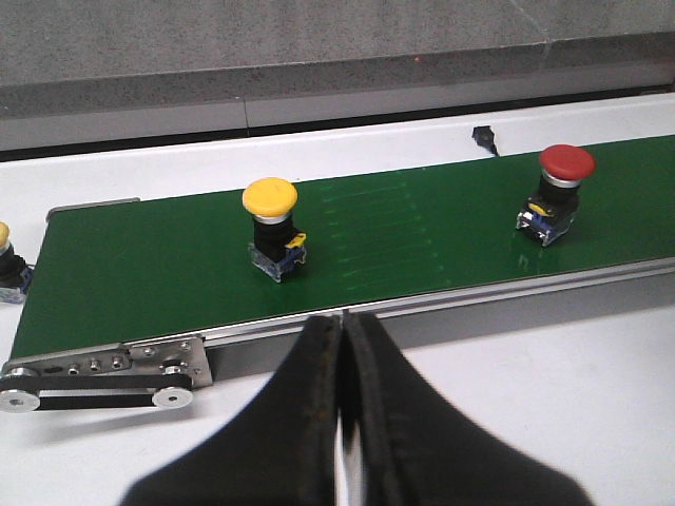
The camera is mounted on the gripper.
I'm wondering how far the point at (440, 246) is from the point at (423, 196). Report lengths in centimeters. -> 6.1cm
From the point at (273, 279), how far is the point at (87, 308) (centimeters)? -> 13.6cm
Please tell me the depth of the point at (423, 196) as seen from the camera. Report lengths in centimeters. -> 46.3cm
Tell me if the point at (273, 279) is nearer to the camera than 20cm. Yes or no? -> No
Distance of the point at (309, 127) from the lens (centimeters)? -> 66.7cm
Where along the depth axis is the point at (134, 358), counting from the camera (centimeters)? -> 36.5cm
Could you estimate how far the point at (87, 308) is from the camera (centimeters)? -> 37.9cm
